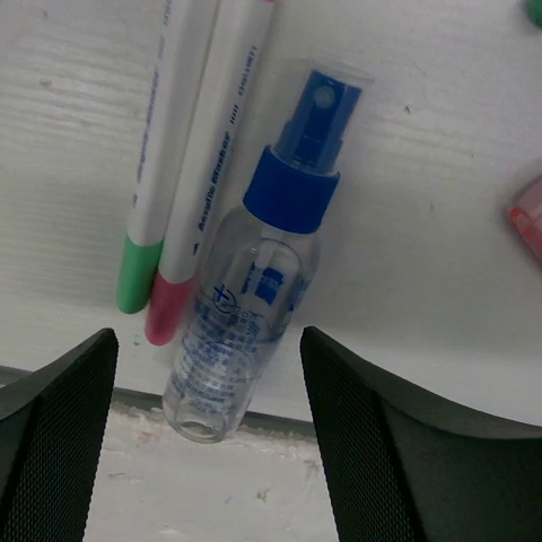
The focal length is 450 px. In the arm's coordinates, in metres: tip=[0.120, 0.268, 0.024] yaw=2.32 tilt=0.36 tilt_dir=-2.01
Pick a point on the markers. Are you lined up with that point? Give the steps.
Markers: pixel (210, 169)
Spot straight below the gripper: (209, 331)
Gap right in the picture ≈ 0.000 m
Gap up in the picture ≈ 0.052 m
Picture right, in the arm's axes = (cos(yaw), sin(yaw)) = (cos(2.32), sin(2.32)) = (-0.681, 0.732)
Picture up, in the arm's axes = (-sin(yaw), cos(yaw)) = (-0.732, -0.681)
Move = gap right · picture right + gap up · picture up = 0.000 · (-0.681, 0.732) + 0.052 · (-0.732, -0.681) = (-0.038, -0.035) m
Target = tip + move = (0.120, 0.268) + (-0.038, -0.035) = (0.082, 0.233) m
Distance to move = √((-0.038)² + (-0.035)²) = 0.052 m
Lined up (within 0.02 m)? 0.052 ≥ 0.02, so no
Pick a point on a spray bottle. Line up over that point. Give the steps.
Spray bottle: pixel (250, 305)
Spot straight below the gripper: (209, 331)
Gap right in the picture ≈ 0.013 m
Gap up in the picture ≈ 0.015 m
Picture right, in the arm's axes = (cos(yaw), sin(yaw)) = (cos(2.32), sin(2.32)) = (-0.681, 0.732)
Picture up, in the arm's axes = (-sin(yaw), cos(yaw)) = (-0.732, -0.681)
Move = gap right · picture right + gap up · picture up = 0.013 · (-0.681, 0.732) + 0.015 · (-0.732, -0.681) = (-0.020, -0.001) m
Target = tip + move = (0.120, 0.268) + (-0.020, -0.001) = (0.100, 0.267) m
Distance to move = √((-0.020)² + (-0.001)²) = 0.02002 m
Already lined up (within 0.02 m)? 0.02002 ≥ 0.02, so no
